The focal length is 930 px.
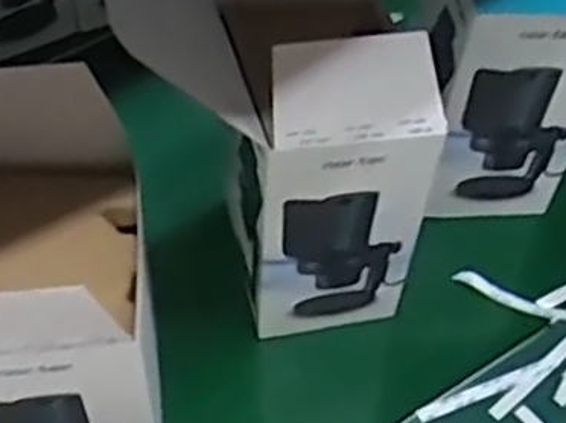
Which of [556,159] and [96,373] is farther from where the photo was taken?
[556,159]

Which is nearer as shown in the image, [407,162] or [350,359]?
[407,162]

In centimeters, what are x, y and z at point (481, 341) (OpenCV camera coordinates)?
(19.1, 12.6, 91.7)

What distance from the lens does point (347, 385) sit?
88.0 centimetres

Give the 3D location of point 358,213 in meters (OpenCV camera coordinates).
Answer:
(0.051, 0.001, 0.641)

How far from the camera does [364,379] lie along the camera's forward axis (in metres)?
0.893

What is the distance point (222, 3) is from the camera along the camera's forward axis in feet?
2.142

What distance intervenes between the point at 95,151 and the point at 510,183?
382 millimetres

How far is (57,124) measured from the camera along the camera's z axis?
21.80 inches

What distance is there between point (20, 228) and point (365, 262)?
262mm

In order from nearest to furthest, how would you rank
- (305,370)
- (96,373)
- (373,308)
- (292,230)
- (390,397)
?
(96,373)
(292,230)
(373,308)
(305,370)
(390,397)

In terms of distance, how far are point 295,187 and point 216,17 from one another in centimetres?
13.4

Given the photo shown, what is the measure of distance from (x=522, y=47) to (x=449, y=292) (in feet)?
0.925

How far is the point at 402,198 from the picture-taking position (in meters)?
0.636

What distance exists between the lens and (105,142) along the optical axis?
56.6 cm

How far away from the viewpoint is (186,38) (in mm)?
565

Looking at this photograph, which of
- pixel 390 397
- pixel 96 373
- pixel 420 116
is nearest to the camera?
pixel 96 373

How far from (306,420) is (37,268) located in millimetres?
392

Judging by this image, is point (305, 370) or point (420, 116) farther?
point (305, 370)

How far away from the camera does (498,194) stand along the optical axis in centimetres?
80.5

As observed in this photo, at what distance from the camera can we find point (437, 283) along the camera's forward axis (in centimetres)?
86.9

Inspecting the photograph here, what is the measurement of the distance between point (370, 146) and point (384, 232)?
0.098 metres

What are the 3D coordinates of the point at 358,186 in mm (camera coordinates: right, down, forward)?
(49, -17, 617)
